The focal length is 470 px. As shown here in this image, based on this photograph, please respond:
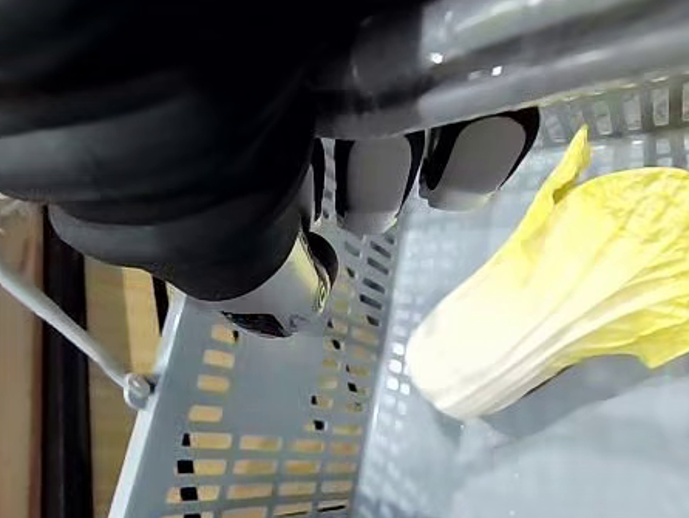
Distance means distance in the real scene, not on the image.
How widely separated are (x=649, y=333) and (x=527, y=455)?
9.8 cm

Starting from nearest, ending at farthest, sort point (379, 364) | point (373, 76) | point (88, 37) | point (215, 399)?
point (88, 37) → point (373, 76) → point (215, 399) → point (379, 364)

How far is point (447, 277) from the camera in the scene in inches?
14.15

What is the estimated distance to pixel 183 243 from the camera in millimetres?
67

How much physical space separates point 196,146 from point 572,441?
0.982 ft

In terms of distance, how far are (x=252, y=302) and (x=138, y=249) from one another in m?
0.03

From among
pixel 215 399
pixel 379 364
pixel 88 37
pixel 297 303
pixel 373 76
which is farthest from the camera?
pixel 379 364

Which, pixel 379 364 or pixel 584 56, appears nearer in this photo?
pixel 584 56

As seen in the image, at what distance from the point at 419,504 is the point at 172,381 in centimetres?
19.0

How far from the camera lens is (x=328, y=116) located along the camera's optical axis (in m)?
0.07

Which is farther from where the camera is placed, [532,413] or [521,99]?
[532,413]

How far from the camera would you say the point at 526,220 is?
0.929 feet

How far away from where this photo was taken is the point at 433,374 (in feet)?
0.98

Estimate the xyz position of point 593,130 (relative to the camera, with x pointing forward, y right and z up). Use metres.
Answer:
(0.328, 0.159, 0.082)

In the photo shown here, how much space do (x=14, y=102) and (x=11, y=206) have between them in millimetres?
95

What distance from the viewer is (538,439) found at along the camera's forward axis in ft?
0.96

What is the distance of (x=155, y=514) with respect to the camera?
0.22 m

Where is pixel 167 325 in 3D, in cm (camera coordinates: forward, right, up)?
(23.6, -9.3, -3.5)

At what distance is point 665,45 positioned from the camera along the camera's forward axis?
0.06 meters

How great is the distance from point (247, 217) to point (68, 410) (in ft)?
1.20

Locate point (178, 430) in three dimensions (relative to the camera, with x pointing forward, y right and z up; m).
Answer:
(0.230, -0.086, -0.089)

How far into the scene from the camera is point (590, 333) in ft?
0.87
